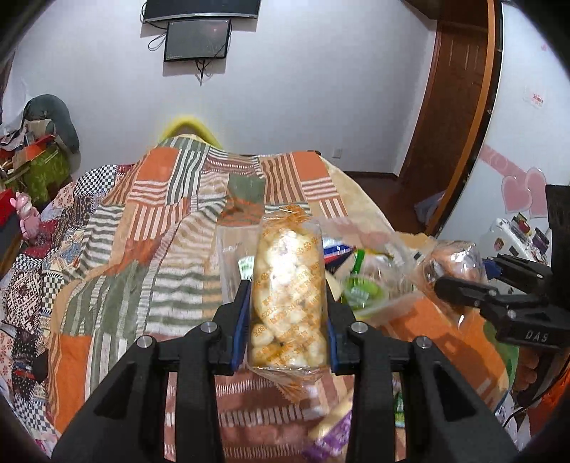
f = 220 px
(1) Need depth of the spot at (x=307, y=76) from the camera. Roughly is fine.
Solution: 131 centimetres.
(2) What's the distance from my viewpoint to the spot at (x=315, y=182)? Roughly is fine.
Solution: 67 centimetres.
(3) How far is the patchwork bedspread at (x=149, y=221) from the spot at (x=460, y=278)? Roughly is fine.
Solution: 59 centimetres.
(4) distance camera the wooden door
Roughly is fine.
Solution: 127 centimetres.
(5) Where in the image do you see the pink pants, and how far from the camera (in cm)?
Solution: Not in view.
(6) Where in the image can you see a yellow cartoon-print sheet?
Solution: Yellow cartoon-print sheet not found.
